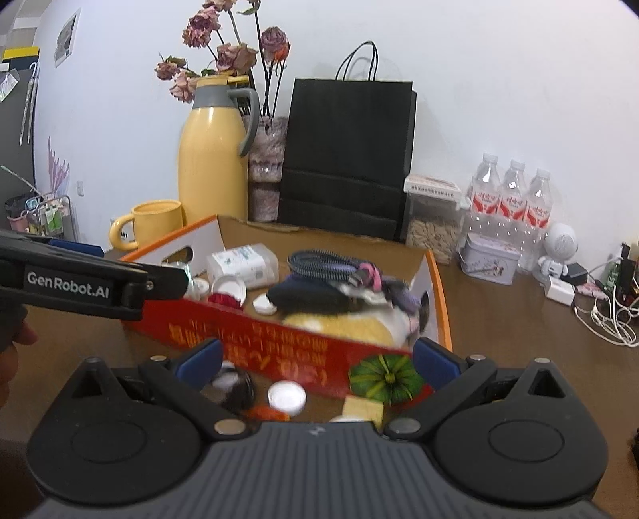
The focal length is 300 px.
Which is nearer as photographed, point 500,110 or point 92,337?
point 92,337

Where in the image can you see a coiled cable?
(331, 263)

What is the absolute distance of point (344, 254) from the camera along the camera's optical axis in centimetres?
41.8

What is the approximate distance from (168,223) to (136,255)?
0.600 ft

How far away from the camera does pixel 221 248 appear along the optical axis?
460 mm

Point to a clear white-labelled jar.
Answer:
[242,263]

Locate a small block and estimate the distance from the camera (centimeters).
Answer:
(364,407), 21.4 centimeters

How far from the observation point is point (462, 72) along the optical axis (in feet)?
1.553

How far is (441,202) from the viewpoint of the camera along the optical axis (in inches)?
18.53

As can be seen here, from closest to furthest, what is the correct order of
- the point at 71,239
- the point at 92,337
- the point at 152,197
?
the point at 92,337 < the point at 152,197 < the point at 71,239

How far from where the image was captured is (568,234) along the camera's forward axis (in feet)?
1.450

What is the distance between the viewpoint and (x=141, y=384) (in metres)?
0.073

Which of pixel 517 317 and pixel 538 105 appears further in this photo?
pixel 538 105

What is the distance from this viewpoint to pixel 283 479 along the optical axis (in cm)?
4.1

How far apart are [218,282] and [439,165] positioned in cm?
50.2

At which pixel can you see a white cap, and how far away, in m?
(286, 396), 0.220 m

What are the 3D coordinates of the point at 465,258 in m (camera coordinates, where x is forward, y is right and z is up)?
(0.495, 0.266, 0.016)

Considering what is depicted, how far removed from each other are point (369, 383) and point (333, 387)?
0.030m

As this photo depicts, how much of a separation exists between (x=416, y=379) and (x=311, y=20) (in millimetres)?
767

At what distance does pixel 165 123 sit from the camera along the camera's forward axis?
0.820m

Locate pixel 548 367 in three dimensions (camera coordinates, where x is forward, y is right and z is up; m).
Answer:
(0.071, 0.074, -0.032)
